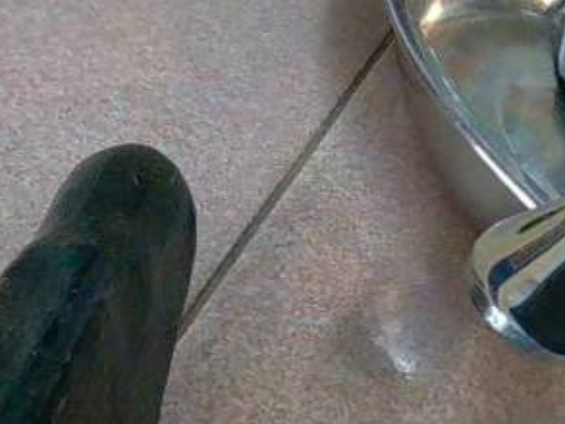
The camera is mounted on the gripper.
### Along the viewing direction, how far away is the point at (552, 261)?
11.5 cm

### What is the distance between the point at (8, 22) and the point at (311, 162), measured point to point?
6.4 cm

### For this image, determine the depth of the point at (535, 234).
11.8 cm

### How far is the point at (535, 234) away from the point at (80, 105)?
8.6 cm

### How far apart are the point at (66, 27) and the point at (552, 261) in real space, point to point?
10.5 cm

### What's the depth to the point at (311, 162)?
15.9 cm

